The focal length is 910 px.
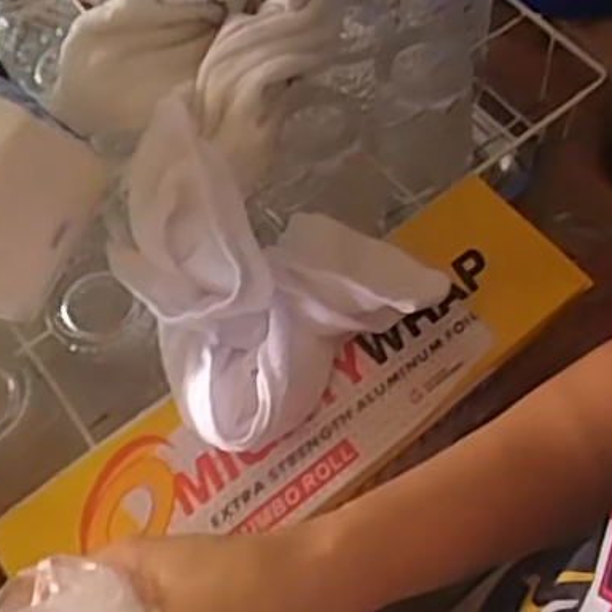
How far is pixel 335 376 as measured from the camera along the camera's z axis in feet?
1.72

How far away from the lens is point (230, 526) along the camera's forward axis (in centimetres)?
49.5

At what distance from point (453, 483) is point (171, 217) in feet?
0.70

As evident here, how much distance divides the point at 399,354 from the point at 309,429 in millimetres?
67

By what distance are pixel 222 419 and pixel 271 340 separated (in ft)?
0.17

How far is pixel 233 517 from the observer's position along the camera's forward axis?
0.50 metres

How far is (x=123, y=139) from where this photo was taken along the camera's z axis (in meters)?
0.54

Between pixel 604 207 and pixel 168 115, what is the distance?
34.7 centimetres

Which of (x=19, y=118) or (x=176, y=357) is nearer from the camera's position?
(x=19, y=118)

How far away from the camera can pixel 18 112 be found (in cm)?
45.3

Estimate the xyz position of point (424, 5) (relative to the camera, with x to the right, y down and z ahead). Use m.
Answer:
(0.080, -0.204, 0.610)

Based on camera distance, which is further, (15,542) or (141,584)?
(15,542)

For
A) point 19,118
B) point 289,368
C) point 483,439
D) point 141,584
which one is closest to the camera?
point 141,584

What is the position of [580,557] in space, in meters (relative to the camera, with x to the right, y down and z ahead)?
(0.142, 0.130, 0.467)

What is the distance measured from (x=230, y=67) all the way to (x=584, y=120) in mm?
292

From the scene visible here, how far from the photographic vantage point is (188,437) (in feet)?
1.70

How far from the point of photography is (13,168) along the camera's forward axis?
456mm

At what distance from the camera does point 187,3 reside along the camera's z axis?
535 mm

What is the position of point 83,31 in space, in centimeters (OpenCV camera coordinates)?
(-12.5, -15.6, 52.4)

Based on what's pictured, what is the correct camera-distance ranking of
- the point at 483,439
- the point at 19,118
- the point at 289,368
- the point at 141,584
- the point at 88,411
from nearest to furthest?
the point at 141,584 → the point at 483,439 → the point at 19,118 → the point at 289,368 → the point at 88,411

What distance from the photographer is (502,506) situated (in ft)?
1.29

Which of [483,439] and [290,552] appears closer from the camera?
[290,552]

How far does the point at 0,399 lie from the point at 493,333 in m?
0.28
